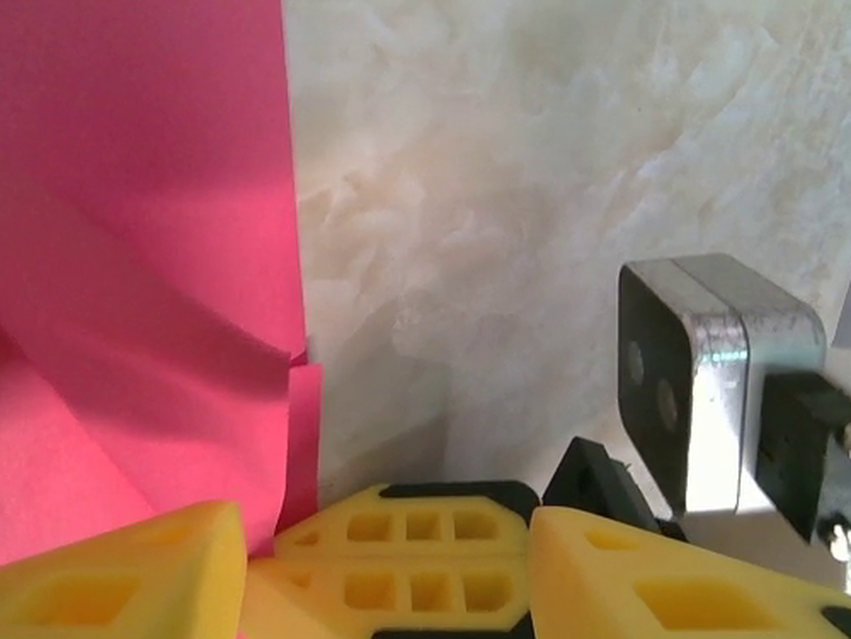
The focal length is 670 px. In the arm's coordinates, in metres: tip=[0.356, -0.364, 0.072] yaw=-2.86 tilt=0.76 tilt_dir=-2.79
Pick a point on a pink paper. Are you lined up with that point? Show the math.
Pink paper: at (77, 328)
Spot straight below the gripper: (198, 390)
Error right in the image: about -0.018 m
Error up in the image: about 0.020 m
Image right, in the arm's axes = (cos(yaw), sin(yaw)) = (cos(-2.86), sin(-2.86)) = (-0.961, -0.278)
Image up, in the arm's axes = (-sin(yaw), cos(yaw)) = (0.278, -0.961)
Move = error right * image right + error up * image up = -0.018 * (-0.961, -0.278) + 0.020 * (0.278, -0.961) = (0.023, -0.014) m
New position = tip + move = (0.356, -0.364) + (0.023, -0.014) = (0.379, -0.378) m
Distance to move = sqrt(0.023^2 + (-0.014)^2) = 0.027 m
Lined up (within 0.02 m)? 0.027 >= 0.02, so no
